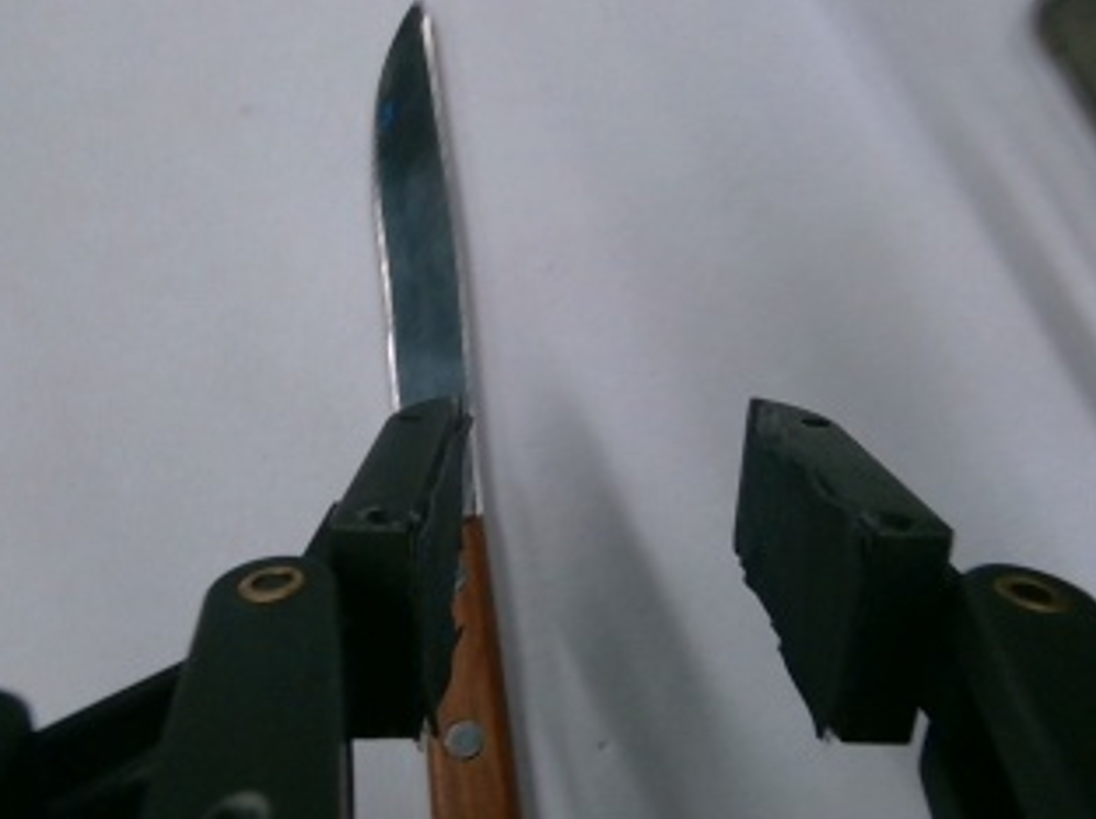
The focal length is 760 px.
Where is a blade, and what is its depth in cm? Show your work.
Position in the image: (411, 187)
Endpoints: (375, 213), (448, 205)
Size in pixels = √((448 - 375)² + (213 - 205)²) = 73 px
Actual size ≈ 1.4 cm
Depth = focal length × actual size / size in pixels = 760 × 1.4 / 73 = 14.6 cm
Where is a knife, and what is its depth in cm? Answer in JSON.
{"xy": [474, 778], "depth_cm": 12.0}
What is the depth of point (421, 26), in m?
0.157
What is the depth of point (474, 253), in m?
0.147
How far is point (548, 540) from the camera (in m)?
0.136
